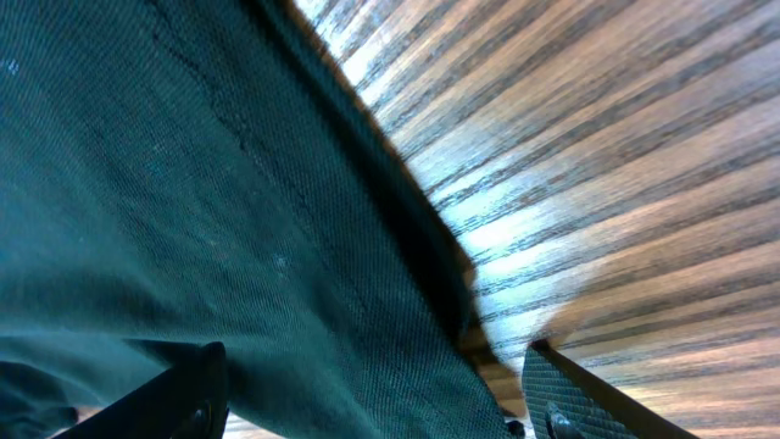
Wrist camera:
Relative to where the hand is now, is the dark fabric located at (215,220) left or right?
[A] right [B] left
[B] left
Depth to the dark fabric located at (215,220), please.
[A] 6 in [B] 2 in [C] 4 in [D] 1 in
[C] 4 in
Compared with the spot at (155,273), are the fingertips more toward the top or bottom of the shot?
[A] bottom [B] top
[A] bottom
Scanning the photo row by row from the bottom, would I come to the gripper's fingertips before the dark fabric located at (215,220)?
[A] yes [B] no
[A] yes
